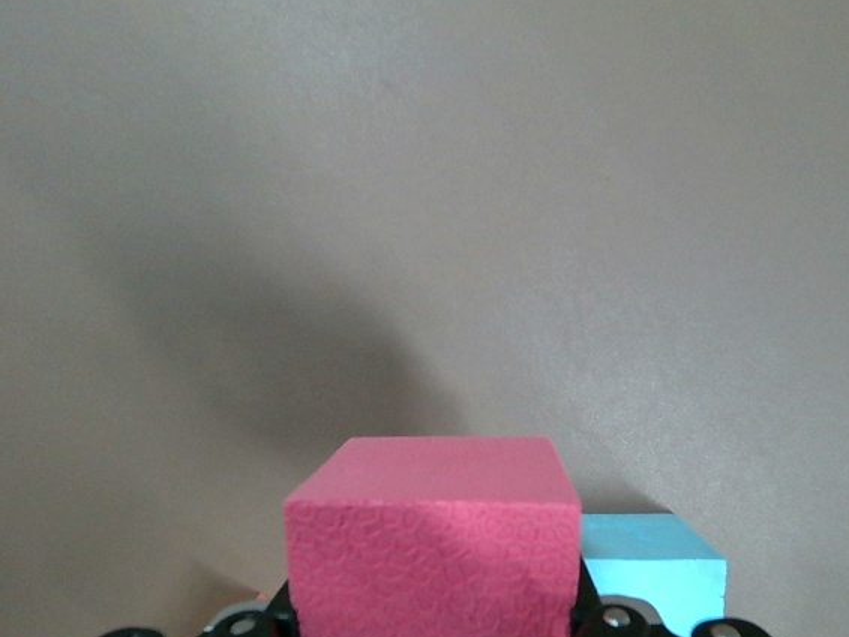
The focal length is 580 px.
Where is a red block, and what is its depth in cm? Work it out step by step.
Location: (435, 547)
Endpoints: (288, 571), (578, 571)
Apparent span = 578 - 288 = 290 px
Actual span: about 5.7 cm
Depth = focal length * actual span / apparent span = 580 * 5.7 / 290 = 11.4 cm
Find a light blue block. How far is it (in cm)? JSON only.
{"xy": [648, 556], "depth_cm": 22.4}
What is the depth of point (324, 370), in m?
0.275
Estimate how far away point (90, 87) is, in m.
0.266
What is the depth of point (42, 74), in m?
0.265
